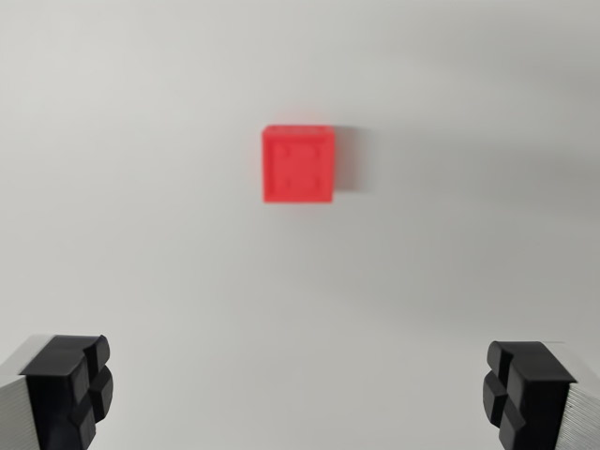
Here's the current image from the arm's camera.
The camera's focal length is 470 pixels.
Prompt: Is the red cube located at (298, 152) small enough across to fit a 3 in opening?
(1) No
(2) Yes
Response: (2) Yes

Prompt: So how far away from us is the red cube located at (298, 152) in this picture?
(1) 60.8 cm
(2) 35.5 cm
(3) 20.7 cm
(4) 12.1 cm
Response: (2) 35.5 cm

